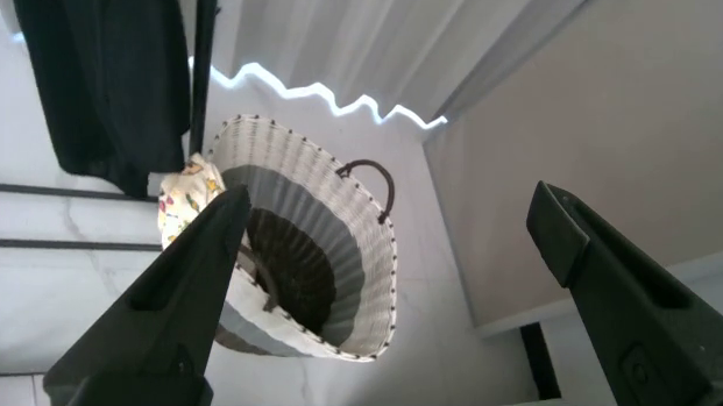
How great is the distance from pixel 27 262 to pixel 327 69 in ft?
3.300

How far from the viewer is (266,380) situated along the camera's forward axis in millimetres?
925

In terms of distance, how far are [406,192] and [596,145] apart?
63.0 cm

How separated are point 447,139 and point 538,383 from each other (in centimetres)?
92.4

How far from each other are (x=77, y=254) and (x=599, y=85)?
4.578ft

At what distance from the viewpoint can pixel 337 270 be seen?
0.947m

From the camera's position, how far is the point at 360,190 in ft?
2.523

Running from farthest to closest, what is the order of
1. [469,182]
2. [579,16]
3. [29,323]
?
[469,182] > [579,16] > [29,323]

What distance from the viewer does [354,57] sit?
1.284 metres

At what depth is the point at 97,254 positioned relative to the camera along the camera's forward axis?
0.910 meters

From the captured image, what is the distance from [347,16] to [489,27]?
1.499 feet

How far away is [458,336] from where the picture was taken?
1.217 metres

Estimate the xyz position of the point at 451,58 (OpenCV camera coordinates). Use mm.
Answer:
(313, -504, 1313)

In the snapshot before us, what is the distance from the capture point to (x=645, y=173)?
0.878 m

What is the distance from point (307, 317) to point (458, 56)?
99.2 centimetres

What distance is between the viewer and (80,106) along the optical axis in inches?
22.97

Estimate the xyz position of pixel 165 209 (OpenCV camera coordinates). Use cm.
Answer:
(-31.1, 1.1, 59.6)

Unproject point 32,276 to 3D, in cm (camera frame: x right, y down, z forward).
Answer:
(-74.3, 16.6, 83.9)

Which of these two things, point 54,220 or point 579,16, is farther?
point 579,16

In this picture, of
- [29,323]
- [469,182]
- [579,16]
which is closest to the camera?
[29,323]

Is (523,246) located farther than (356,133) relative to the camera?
No

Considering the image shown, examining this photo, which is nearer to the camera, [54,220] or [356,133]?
[54,220]

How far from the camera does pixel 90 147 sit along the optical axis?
2.165ft
